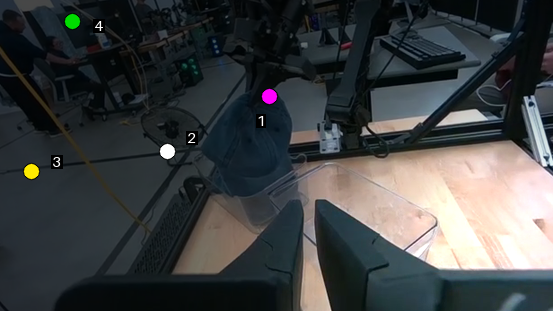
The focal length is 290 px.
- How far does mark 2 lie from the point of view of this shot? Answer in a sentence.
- The scene depth at mark 2 is 2.96 m.
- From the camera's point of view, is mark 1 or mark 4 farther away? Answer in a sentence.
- Seen from the camera, of mark 4 and mark 1 the further one is mark 4.
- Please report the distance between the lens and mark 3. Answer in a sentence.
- In camera coordinates, mark 3 has a depth of 3.48 m.
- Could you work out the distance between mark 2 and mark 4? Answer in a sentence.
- The vector from mark 2 to mark 4 has a length of 2.58 m.
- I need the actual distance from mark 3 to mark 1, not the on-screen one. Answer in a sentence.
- Taking depth into account, mark 3 and mark 1 are 4.19 m apart.
